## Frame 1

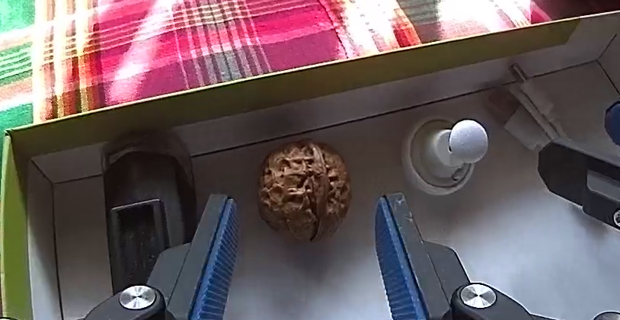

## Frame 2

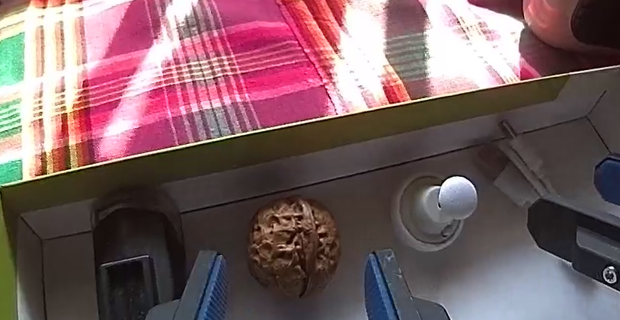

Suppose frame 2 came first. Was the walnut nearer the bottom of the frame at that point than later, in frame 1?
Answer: yes
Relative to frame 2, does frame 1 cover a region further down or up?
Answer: down
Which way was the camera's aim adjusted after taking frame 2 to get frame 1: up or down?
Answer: down
